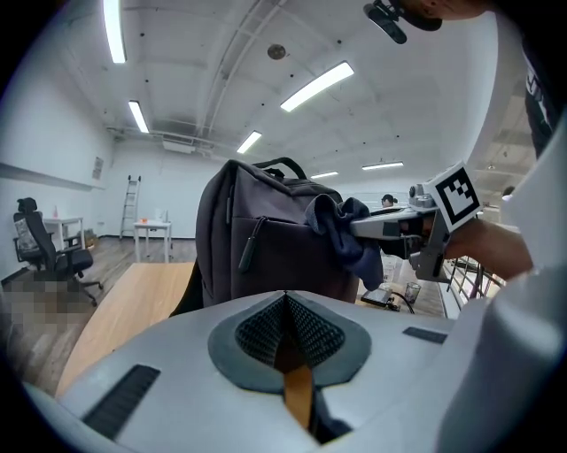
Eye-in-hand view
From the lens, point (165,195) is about 3.225 meters away.
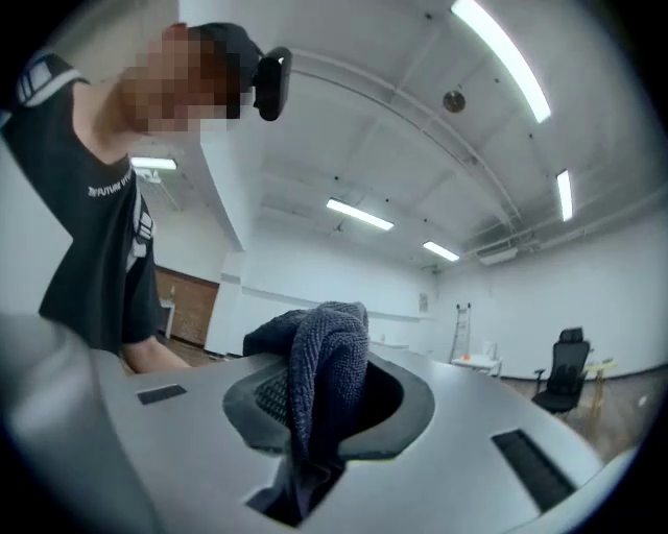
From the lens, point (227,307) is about 2.729 meters away.
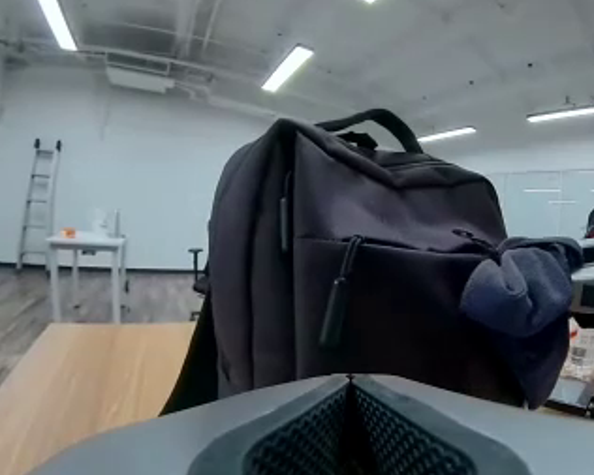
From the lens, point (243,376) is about 0.163 meters away.
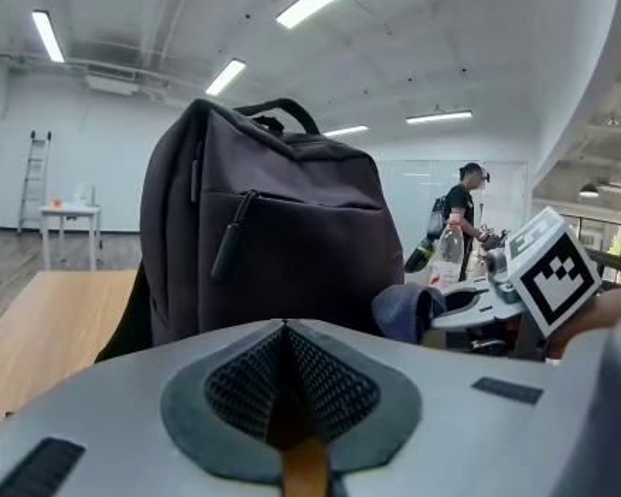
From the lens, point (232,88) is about 3.692 meters away.
